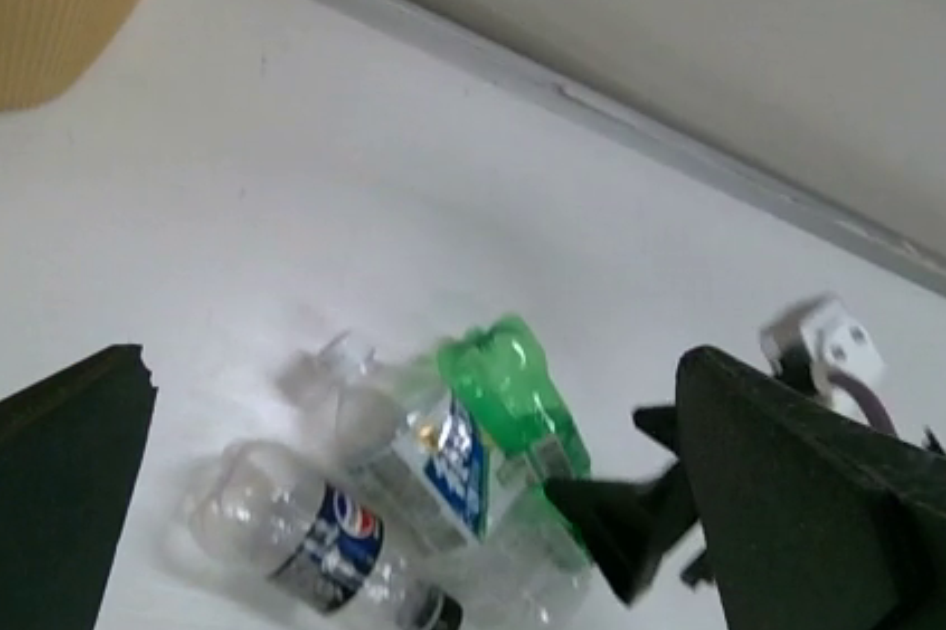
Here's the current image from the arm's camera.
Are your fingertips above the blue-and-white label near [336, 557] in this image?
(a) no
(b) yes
(b)
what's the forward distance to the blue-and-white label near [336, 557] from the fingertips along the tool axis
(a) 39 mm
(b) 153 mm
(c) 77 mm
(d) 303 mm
(c)
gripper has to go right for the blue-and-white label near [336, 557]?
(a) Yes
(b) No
(b)
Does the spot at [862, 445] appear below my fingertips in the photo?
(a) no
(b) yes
(b)
